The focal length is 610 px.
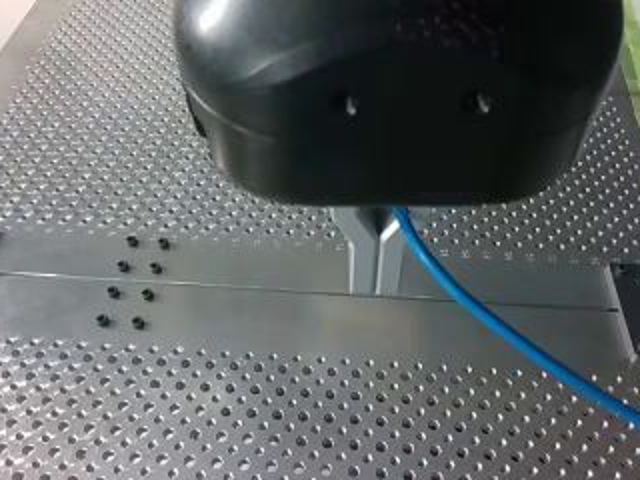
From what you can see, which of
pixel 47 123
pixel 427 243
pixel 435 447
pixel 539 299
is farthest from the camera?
pixel 47 123

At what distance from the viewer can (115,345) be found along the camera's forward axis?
0.51m

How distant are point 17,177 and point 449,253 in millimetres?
449

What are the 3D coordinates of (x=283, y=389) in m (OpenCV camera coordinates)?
(-0.030, 0.119, 0.482)

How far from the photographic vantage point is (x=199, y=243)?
0.58 metres

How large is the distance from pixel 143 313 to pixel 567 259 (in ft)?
1.28

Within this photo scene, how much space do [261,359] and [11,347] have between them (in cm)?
20.7

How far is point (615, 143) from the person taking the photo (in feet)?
2.23

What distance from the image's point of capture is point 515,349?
50.5 centimetres

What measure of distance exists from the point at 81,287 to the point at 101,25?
0.45 meters

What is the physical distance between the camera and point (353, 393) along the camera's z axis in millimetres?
479

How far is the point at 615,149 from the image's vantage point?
0.67m

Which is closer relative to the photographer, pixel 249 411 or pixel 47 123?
pixel 249 411

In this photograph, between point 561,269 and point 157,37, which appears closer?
point 561,269

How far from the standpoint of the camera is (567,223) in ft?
1.97

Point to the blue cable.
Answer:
(501, 329)

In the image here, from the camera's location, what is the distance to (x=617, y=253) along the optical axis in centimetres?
57.4

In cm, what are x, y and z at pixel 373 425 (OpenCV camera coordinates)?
(4.0, 14.1, 46.0)
